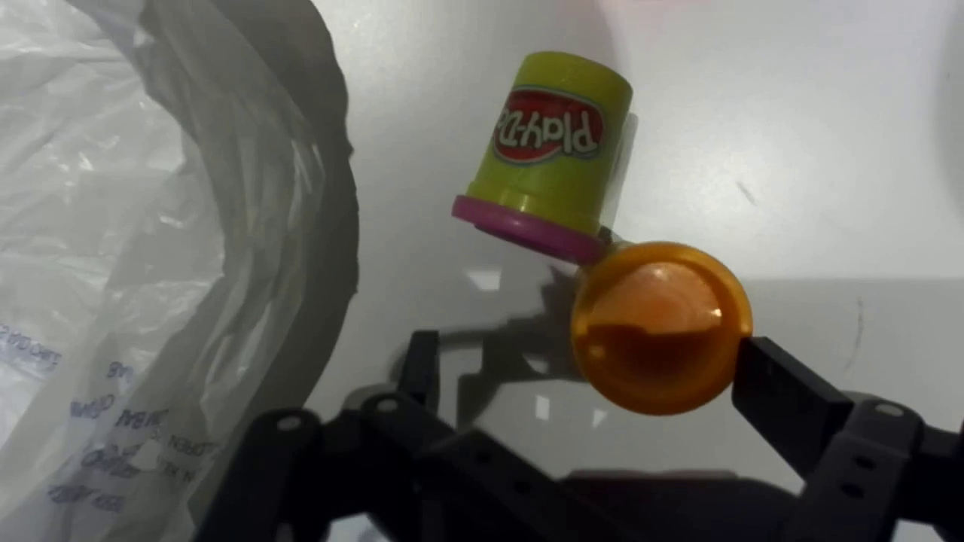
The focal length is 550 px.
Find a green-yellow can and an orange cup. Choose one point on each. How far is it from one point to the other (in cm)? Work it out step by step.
Green-yellow can: at (530, 202), depth ≈ 15.9 cm
Orange cup: at (660, 313), depth ≈ 16.2 cm
Gap in the image plane ≈ 5.0 cm
Depth gap = 16.2 - 15.9 = 0.3 cm
Straight-line distance = sqrt(gap in the image plane^2 + depth gap^2) = sqrt(5.0^2 + 0.3^2) = 5.0 cm
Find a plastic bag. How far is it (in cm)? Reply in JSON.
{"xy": [159, 215], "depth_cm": 16.1}
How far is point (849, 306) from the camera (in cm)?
21.0
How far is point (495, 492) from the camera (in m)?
0.083
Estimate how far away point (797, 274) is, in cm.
20.9
